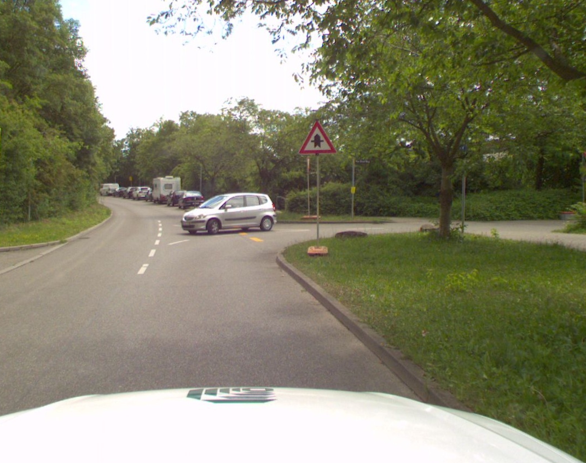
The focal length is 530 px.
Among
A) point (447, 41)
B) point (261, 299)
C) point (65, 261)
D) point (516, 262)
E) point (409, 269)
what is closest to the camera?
point (447, 41)

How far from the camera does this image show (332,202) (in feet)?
97.7

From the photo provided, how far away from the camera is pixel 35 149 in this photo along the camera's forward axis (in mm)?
17243

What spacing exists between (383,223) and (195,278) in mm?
16366

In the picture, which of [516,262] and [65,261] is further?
[65,261]

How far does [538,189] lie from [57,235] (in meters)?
24.9

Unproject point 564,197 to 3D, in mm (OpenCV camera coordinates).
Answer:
(12480, -1669, 26932)

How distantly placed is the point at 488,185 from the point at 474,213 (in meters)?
3.35

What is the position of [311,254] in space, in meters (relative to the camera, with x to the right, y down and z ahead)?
(0.29, 0.46, 11.37)

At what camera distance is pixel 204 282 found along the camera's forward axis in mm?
8989

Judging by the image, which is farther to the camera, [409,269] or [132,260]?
[132,260]

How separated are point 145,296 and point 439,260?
5.89 metres

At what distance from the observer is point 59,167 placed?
20.7 metres

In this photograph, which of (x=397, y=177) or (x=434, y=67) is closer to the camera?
(x=434, y=67)

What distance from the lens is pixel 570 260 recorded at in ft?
36.0

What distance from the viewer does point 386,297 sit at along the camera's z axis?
7043mm

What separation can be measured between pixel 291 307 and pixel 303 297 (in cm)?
61

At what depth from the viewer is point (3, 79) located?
69.1ft

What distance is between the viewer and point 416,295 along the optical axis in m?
7.23

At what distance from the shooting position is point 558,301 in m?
7.09

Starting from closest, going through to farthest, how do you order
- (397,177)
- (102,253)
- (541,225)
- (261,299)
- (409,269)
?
(261,299), (409,269), (102,253), (541,225), (397,177)

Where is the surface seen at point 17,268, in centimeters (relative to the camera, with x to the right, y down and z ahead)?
(-577, 77, 1046)

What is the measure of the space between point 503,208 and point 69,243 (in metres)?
19.4
